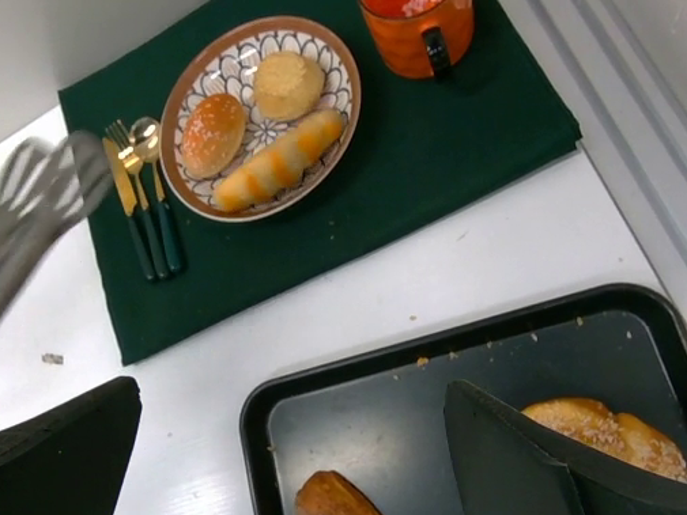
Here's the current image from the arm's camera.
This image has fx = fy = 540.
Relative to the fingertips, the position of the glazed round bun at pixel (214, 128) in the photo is higher.
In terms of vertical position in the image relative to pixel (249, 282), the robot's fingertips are further down.
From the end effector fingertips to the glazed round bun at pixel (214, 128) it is 40.5 centimetres.
